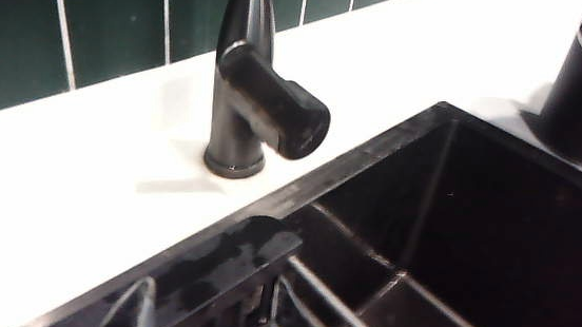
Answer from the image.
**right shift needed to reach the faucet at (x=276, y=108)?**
Yep.

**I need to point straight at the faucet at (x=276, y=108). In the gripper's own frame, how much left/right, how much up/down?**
Right 0.016 m; down 0.052 m.

